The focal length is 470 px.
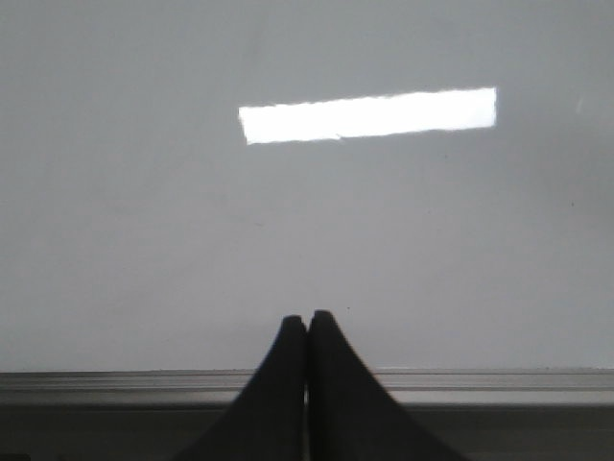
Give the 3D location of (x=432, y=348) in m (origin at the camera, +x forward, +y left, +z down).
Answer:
(0.264, -0.068, 0.071)

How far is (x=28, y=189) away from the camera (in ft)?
1.014

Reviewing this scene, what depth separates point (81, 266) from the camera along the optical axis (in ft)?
0.959

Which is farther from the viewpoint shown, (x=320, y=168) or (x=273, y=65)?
(x=273, y=65)

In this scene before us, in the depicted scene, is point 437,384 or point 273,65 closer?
point 437,384

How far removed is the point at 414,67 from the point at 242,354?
0.701 ft

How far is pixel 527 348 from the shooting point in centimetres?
26.0

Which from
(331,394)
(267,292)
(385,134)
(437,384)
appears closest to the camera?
(331,394)

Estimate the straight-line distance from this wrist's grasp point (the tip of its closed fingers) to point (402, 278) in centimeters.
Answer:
16.8

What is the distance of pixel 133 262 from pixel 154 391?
0.077m

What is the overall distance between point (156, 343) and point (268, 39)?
21.3 cm

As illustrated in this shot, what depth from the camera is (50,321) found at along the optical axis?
0.285 metres

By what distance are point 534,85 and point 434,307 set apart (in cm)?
15.8

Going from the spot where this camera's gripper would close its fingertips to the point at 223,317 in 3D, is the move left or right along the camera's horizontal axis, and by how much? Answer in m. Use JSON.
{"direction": "left", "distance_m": 0.053}

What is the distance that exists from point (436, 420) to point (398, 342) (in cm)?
4.5

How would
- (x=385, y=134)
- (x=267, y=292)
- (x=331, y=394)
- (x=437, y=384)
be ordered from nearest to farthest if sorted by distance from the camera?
(x=331, y=394)
(x=437, y=384)
(x=267, y=292)
(x=385, y=134)

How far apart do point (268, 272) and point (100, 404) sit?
0.391 feet

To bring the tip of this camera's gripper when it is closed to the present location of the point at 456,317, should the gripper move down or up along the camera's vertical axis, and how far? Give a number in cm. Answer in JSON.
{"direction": "down", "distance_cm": 2.3}

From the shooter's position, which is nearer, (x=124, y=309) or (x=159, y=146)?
(x=124, y=309)

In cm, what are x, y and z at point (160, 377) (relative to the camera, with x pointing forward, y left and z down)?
(27.0, 8.6, 9.0)

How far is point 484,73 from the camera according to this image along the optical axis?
30.9 centimetres

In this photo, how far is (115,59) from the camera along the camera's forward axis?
0.332m

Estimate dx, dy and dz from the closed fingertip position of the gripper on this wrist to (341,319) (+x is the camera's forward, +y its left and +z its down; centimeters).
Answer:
(15.6, -1.7, 2.6)

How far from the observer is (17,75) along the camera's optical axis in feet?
1.094

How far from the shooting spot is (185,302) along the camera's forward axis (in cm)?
28.2

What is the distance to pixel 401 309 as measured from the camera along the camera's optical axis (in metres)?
0.271

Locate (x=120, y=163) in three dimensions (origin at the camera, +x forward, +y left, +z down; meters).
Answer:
(0.310, 0.125, -0.037)
